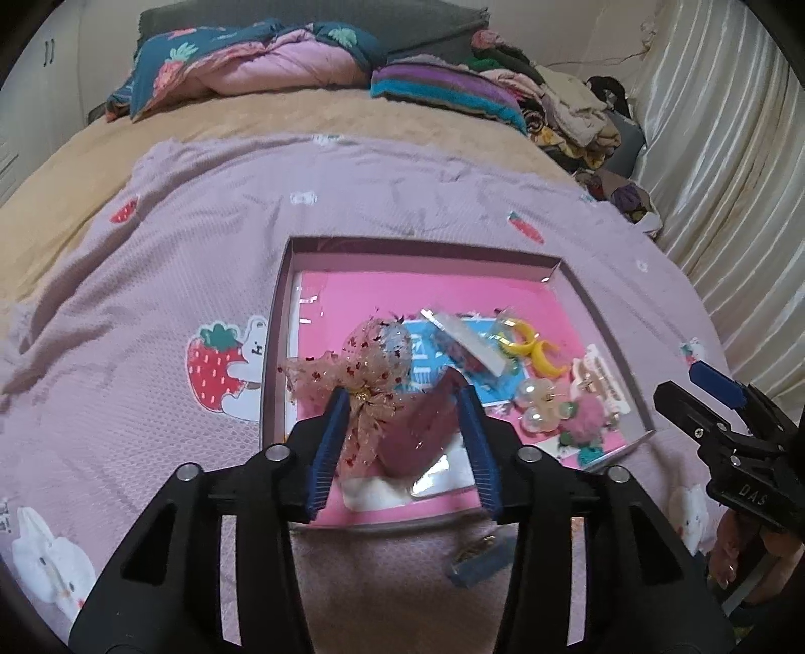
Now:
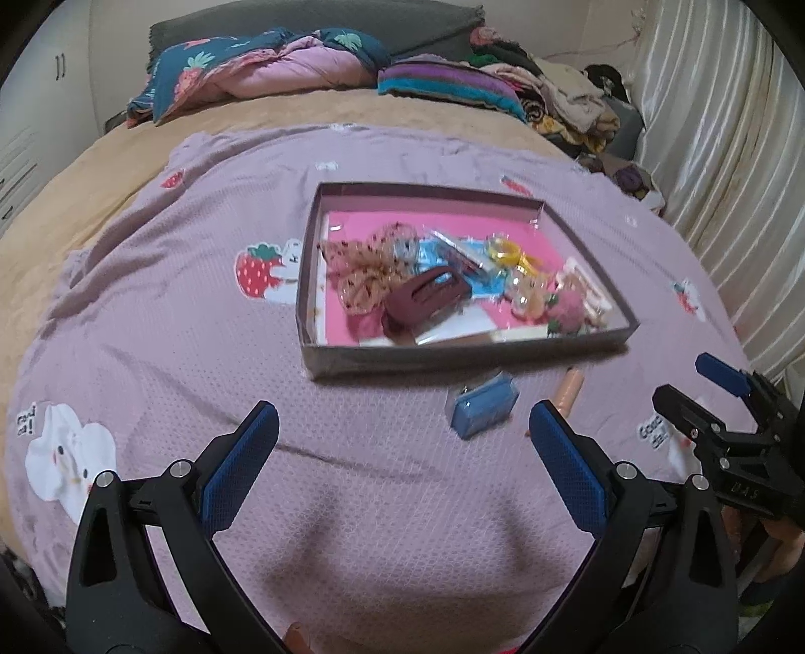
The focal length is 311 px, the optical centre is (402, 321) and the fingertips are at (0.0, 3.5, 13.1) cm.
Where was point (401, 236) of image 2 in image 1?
[388, 339]
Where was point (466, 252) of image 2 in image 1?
[472, 347]
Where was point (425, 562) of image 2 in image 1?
out of view
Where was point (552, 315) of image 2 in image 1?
[567, 428]
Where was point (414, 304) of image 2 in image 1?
[409, 444]
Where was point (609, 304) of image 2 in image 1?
[628, 405]
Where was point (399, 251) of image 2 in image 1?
[390, 359]
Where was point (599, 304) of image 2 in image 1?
[618, 406]
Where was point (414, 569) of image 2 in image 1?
out of view
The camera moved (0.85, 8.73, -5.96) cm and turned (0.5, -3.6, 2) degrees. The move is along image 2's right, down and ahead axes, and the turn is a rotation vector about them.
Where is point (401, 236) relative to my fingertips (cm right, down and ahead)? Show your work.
Same point in image 1: (388, 339)
Lens distortion: small
With the camera's turn undone = (388, 339) rotated by (-0.5, 3.6, -2) degrees = (408, 342)
Parallax in y = 342 − 236 = 106 px
Pixels from centre = 342 − 321 = 21 px
Depth = (focal length × move down − pixels from centre × move ahead) ÷ parallax = (311 × 8.73 − 21 × (-5.96)) ÷ 106 = (2715.03 − (-125.16)) ÷ 106 = 2840.19 ÷ 106 = 26.8 cm
Right of the camera ≈ 0.0 cm
Down from the camera ≈ -7.5 cm
From the fingertips = (right, down, depth) − fingertips = (0.0, -7.5, 26.8) − (0.0, 3.5, 13.1) = (0.0, -11.0, 13.7) cm
If I closed now, would that point be between the fingertips? no
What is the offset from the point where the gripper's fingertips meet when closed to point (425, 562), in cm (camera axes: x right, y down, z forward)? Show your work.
Same point in image 1: out of view, so can't triangulate
Depth ≈ 14.0 cm
Right of the camera ≈ 1.3 cm
Down from the camera ≈ 14.0 cm
From the fingertips = (right, down, depth) − fingertips = (1.3, 14.0, 14.0) − (0.0, 3.5, 13.1) = (1.3, 10.5, 0.9) cm
If I closed now, would that point be between the fingertips? no
